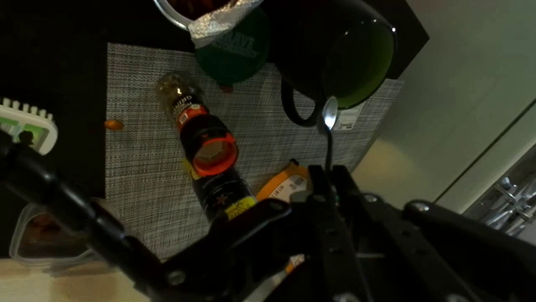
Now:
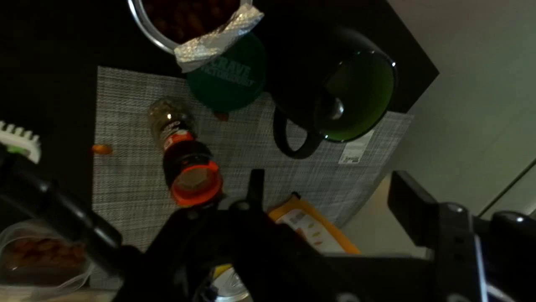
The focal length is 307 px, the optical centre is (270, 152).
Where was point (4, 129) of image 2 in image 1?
[20, 108]
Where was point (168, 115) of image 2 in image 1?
[178, 90]
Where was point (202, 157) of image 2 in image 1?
[220, 130]
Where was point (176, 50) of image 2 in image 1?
[190, 26]
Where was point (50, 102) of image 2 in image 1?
[61, 81]
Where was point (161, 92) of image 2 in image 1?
[168, 67]
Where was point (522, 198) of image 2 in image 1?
[501, 156]
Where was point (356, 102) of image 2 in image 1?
[358, 72]
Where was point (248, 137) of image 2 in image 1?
[250, 108]
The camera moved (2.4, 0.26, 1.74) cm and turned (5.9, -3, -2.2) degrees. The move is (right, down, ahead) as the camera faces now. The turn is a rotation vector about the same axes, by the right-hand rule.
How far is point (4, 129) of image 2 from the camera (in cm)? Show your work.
In image 1: (20, 108)
Lens distortion: small
With the camera's turn undone = (20, 108) rotated by (-5.9, 3, 2.2) degrees = (49, 132)
Parallax in x = 49 − 4 = 45 px
Pixels from centre = 49 − 270 = -221 px
Depth = (focal length × move right − pixels from centre × move ahead) / parallax = (307 × 2.4 − (-221) × 1.74) / 45 = (736.8 − (-384.54)) / 45 = 1121.34 / 45 = 24.9 cm
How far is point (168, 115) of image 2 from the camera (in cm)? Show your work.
In image 1: (178, 90)
Lens distortion: small
With the camera's turn undone = (178, 90) rotated by (-5.9, 3, 2.2) degrees = (198, 120)
Parallax in x = 198 − 168 = 30 px
Pixels from centre = 198 − 270 = -72 px
Depth = (focal length × move right − pixels from centre × move ahead) / parallax = (307 × 2.4 − (-72) × 1.74) / 30 = (736.8 − (-125.28)) / 30 = 862.08 / 30 = 28.7 cm
